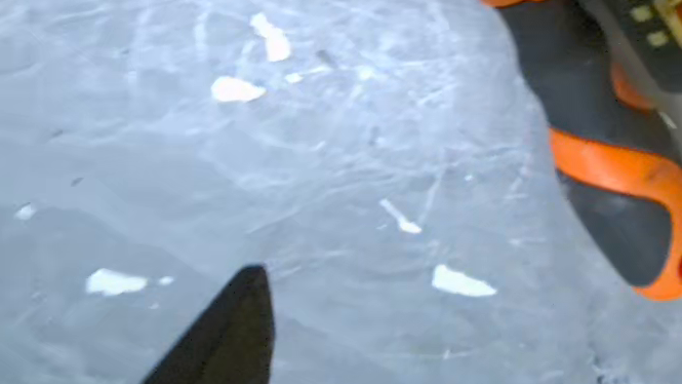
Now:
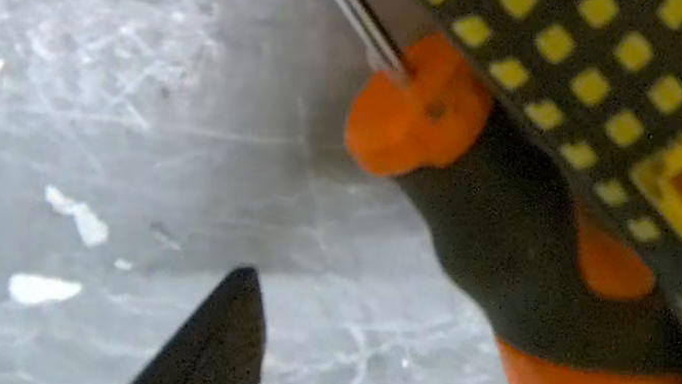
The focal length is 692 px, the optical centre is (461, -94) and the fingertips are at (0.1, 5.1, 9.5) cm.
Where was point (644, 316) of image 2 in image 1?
[649, 120]
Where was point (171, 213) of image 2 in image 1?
[333, 43]
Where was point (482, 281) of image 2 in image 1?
[554, 70]
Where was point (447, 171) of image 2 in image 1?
[540, 4]
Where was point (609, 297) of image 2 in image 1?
[628, 104]
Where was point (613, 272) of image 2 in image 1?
[630, 91]
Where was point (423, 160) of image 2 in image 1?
out of view
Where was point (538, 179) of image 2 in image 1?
[588, 27]
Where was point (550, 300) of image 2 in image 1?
[594, 96]
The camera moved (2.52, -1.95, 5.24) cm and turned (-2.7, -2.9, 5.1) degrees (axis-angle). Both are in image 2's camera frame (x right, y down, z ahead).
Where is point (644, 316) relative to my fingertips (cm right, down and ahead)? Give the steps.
Same point in image 1: (649, 120)
Lens distortion: small
Without the rotation = (649, 120) rotated by (2.7, 2.9, -5.1) degrees = (701, 69)
Disparity in y = 69 - 316 = -247 px
Pixels from centre = 69 - (-94) = 163 px
Depth = (focal length * move down - pixels from centre * move ahead) / disparity = (692 * (-1.95) - 163 * 5.24) / (-247) = (-1349.4 - 854.12) / (-247) = -2203.52 / (-247) = 8.9 cm
Right of the camera ≈ 2.4 cm
Down from the camera ≈ 4.9 cm
Offset = (right, down, depth) - fingertips = (2.4, 4.9, 8.9) - (0.1, 5.1, 9.5) = (2.3, -0.2, -0.6) cm
Between the fingers? maybe
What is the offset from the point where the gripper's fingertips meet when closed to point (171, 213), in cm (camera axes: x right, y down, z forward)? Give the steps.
Same point in image 1: (333, 43)
Lens distortion: small
Without the rotation = (333, 43) rotated by (2.7, 2.9, -5.1) degrees = (381, 18)
Disparity in x = 381 - 171 = 210 px
Pixels from centre = 381 - 461 = -80 px
Depth = (focal length * move right - pixels from centre * move ahead) / disparity = (692 * 2.52 - (-80) * 5.24) / 210 = (1743.84 - (-419.2)) / 210 = 2163.04 / 210 = 10.3 cm
Right of the camera ≈ -4.3 cm
Down from the camera ≈ 4.3 cm
Offset = (right, down, depth) - fingertips = (-4.3, 4.3, 10.3) - (0.1, 5.1, 9.5) = (-4.4, -0.8, 0.8) cm
Between the fingers? maybe
